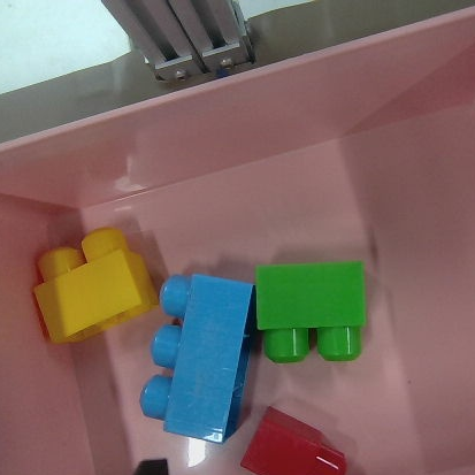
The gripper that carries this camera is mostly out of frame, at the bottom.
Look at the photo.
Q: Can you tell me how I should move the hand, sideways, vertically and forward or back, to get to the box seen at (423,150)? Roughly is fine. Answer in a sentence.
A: Move 7 centimeters right, 12 centimeters up and 20 centimeters forward.
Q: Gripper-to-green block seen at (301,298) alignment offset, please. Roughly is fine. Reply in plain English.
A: Needs 1 centimeter left and 3 centimeters up to point at the green block seen at (301,298).
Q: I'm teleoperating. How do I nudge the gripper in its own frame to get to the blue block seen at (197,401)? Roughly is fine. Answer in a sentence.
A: The TCP reaches the blue block seen at (197,401) after a tool-frame translation of 7 centimeters left, 3 centimeters down and 15 centimeters forward.
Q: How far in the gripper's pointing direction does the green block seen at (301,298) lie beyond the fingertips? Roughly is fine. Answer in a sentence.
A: It's 15 centimeters.
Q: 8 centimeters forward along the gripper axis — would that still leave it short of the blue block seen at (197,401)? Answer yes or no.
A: yes
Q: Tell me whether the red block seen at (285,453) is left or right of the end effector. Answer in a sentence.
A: Pretty sure it's left.
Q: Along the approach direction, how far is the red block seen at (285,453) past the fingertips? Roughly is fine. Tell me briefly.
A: Roughly 15 centimeters ahead of the tips.
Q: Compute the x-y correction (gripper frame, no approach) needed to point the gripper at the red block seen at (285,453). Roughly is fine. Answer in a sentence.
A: The alignment correction needed for the red block seen at (285,453) in the tool frame is 1 centimeter left and 6 centimeters down.
